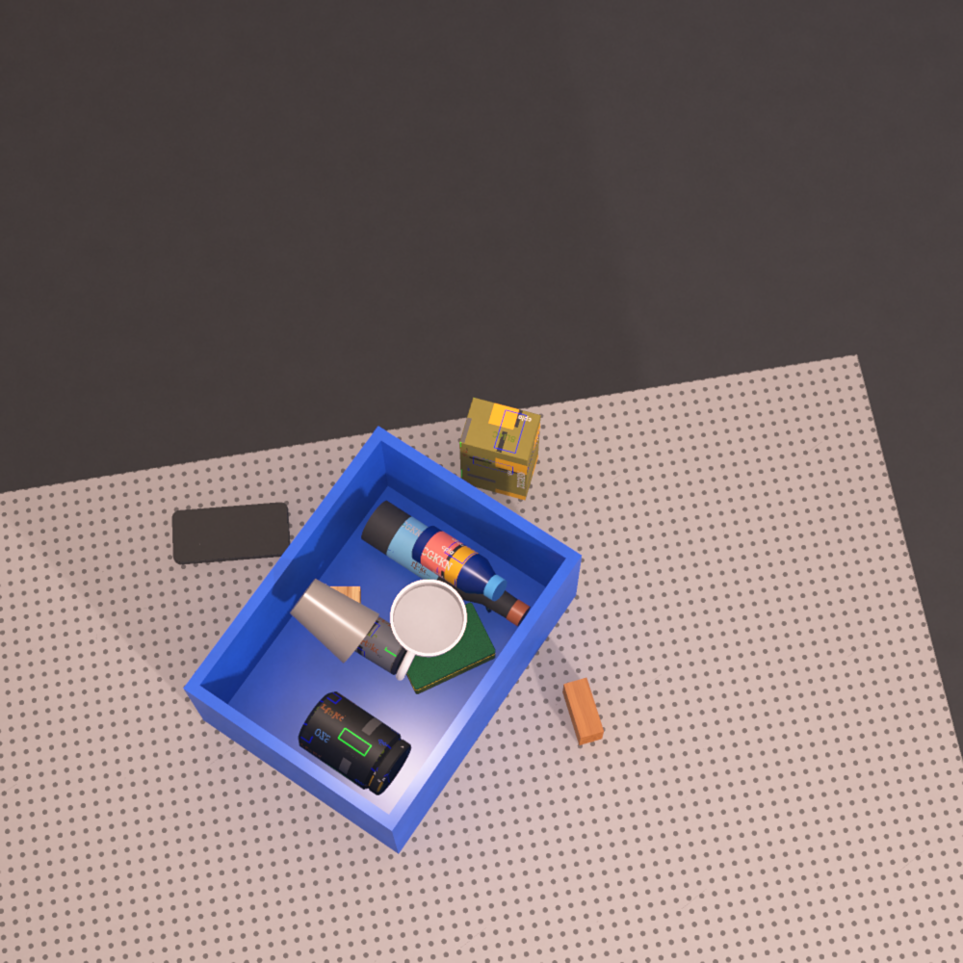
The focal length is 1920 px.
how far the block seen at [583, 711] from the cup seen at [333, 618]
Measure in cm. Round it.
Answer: 34
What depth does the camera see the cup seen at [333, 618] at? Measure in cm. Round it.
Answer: 227
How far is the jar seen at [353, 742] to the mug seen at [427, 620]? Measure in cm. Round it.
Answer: 17
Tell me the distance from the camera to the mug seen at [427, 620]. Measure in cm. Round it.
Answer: 237
